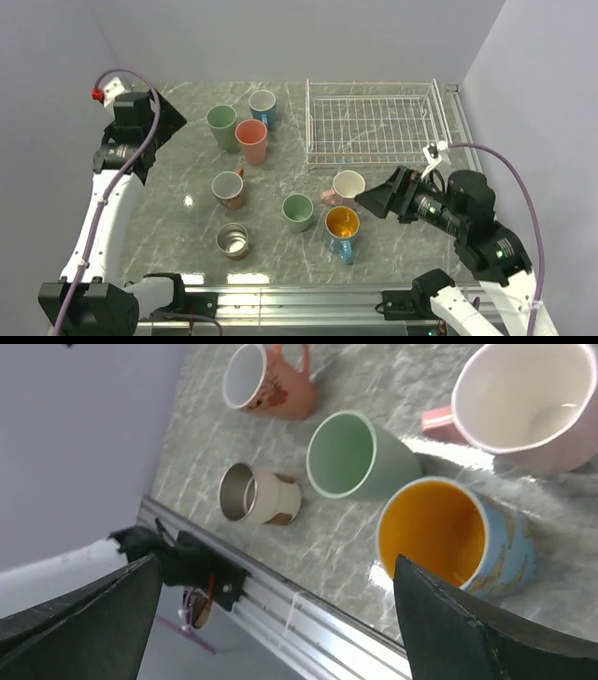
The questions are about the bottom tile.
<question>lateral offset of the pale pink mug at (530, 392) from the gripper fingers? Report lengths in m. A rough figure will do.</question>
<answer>right: 0.19</answer>
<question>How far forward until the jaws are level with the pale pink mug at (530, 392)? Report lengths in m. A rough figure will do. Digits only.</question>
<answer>0.20</answer>
